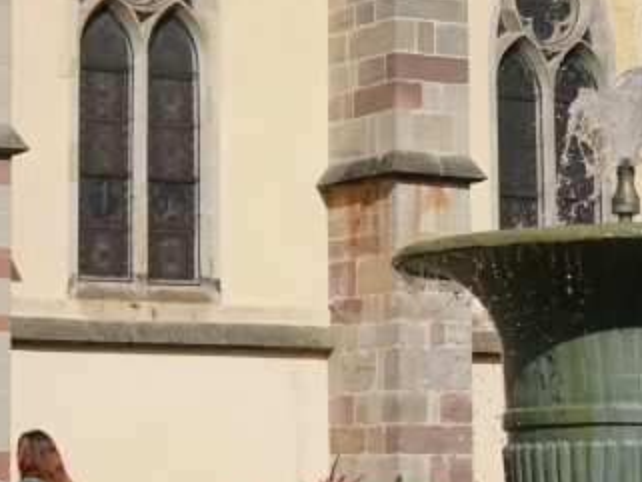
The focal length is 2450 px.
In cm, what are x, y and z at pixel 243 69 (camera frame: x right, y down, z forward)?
(-69, -152, 2164)

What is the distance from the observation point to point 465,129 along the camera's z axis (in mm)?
21435

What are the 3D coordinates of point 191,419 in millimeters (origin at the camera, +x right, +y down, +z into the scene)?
(-1106, 1512, 20855)

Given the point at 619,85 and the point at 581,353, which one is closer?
the point at 581,353

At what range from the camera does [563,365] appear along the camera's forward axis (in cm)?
1011

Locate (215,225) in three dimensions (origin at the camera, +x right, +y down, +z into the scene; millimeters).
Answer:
(-923, -139, 21337)

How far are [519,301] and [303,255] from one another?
37.5 ft

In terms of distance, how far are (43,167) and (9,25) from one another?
1.65 m

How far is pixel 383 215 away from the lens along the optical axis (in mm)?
21108

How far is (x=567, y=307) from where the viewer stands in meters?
10.1

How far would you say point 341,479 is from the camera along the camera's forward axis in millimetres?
20943

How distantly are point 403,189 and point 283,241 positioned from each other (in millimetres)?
1273

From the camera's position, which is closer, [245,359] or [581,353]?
[581,353]

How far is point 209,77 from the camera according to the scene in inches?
846

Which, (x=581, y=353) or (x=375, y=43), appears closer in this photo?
(x=581, y=353)

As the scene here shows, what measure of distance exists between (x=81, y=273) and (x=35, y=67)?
178cm

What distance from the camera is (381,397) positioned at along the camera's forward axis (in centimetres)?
2109

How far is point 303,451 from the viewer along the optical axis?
2145cm

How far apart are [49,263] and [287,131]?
2709 millimetres

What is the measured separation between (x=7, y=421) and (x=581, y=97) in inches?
274

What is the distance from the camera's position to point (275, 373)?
21395 millimetres
